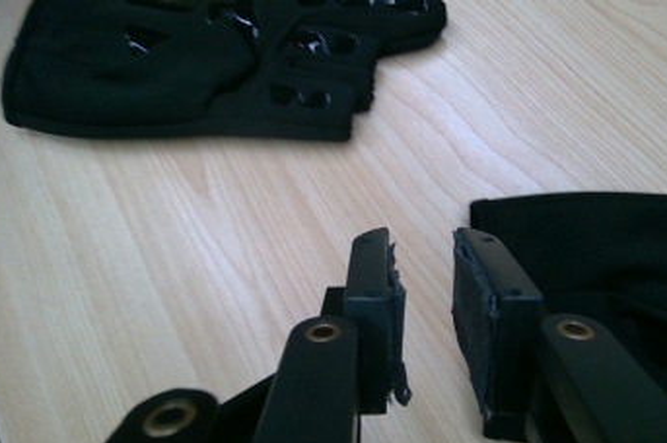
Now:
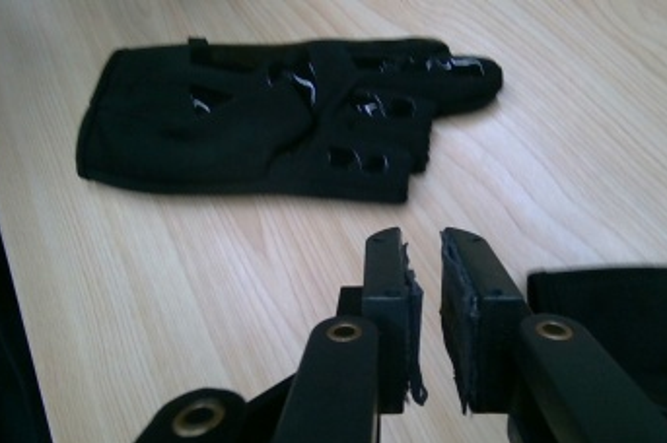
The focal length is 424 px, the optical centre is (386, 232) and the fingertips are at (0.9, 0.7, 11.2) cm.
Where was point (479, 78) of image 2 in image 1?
[423, 13]
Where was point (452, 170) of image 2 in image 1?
[397, 108]
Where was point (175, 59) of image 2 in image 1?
out of view
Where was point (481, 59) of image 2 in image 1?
out of view
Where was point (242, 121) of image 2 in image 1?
[180, 60]
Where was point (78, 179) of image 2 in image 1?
[7, 126]
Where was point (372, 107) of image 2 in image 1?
[315, 45]
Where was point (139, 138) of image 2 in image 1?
[70, 80]
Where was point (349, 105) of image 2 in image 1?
[291, 43]
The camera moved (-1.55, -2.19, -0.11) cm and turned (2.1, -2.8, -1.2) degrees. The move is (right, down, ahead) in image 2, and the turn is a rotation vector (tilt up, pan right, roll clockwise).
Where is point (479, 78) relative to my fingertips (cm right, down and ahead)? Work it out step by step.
Same point in image 1: (423, 13)
Lens distortion: small
Corrected for the turn = (423, 13) rotated by (-2.1, 2.8, 1.2) degrees = (448, 32)
Parallax in y = 32 − 78 = -46 px
Pixels from centre = 32 − 232 = -200 px
Depth = (focal length × move down − pixels from centre × move ahead) ÷ parallax = (424 × (-2.19) − (-200) × (-0.11)) ÷ (-46) = (-928.56 − 22) ÷ (-46) = -950.56 ÷ (-46) = 20.7 cm
Right of the camera = (x − centre x) × depth ÷ focal length = (479 − 386) × 20.7 ÷ 424 = 4.5 cm
Down from the camera = (y − centre y) × depth ÷ focal length = (78 − 232) × 20.7 ÷ 424 = -7.5 cm
Offset = (right, down, depth) − fingertips = (4.5, -7.5, 20.7) − (0.9, 0.7, 11.2) = (3.6, -8.2, 9.5) cm
Between the fingers? no
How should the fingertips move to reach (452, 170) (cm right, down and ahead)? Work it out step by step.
Same point in image 1: (397, 108)
Lens distortion: small
Corrected for the turn = (397, 108) rotated by (-2.1, 2.8, 1.2) degrees = (420, 125)
Parallax in y = 125 − 170 = -45 px
Pixels from centre = 125 − 232 = -107 px
Depth = (focal length × move down − pixels from centre × move ahead) ÷ parallax = (424 × (-2.19) − (-107) × (-0.11)) ÷ (-45) = (-928.56 − 11.77) ÷ (-45) = -940.33 ÷ (-45) = 20.9 cm
Right of the camera = (x − centre x) × depth ÷ focal length = (452 − 386) × 20.9 ÷ 424 = 3.3 cm
Down from the camera = (y − centre y) × depth ÷ focal length = (170 − 232) × 20.9 ÷ 424 = -3.1 cm
Offset = (right, down, depth) − fingertips = (3.3, -3.1, 20.9) − (0.9, 0.7, 11.2) = (2.4, -3.8, 9.7) cm
Between the fingers? no
